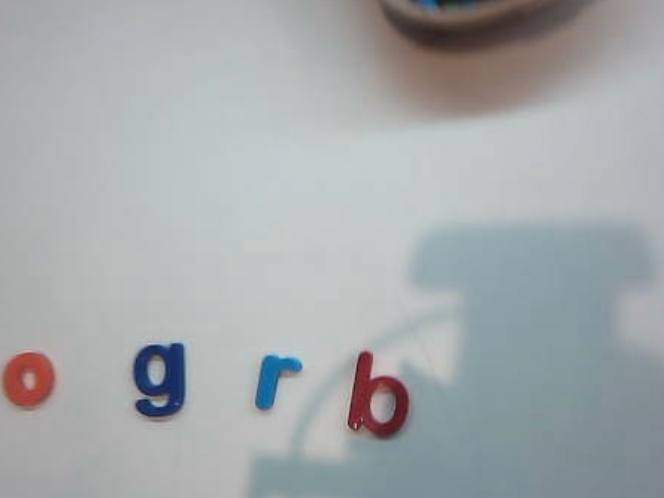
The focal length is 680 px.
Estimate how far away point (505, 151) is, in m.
0.284
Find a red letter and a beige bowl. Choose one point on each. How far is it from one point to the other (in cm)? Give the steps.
Red letter: pixel (364, 385), depth ≈ 27.7 cm
Beige bowl: pixel (517, 2), depth ≈ 24.7 cm
Difference in the image plane ≈ 15.2 cm
Depth difference = 27.7 − 24.7 = 3.0 cm
Straight-line distance = √(difference in the image plane² + depth difference²) = √(15.2² + 3.0²) = 15.5 cm
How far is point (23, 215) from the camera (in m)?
0.341
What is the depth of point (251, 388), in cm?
29.4
